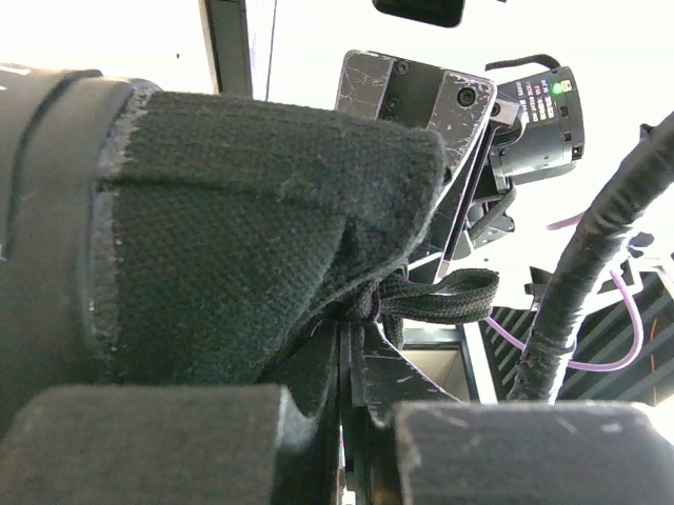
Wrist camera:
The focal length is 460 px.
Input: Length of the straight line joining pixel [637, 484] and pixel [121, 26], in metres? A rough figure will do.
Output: It's about 0.16m.
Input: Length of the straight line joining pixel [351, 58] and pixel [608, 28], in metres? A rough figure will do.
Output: It's about 0.60m.
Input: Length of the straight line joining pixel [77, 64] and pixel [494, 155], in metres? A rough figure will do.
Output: It's about 0.22m.
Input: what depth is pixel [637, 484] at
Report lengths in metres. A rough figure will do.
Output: Around 0.03m.
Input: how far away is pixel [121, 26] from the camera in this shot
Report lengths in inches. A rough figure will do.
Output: Looks like 5in.
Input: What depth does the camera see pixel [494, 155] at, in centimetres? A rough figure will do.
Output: It's roughly 27cm from the lens.
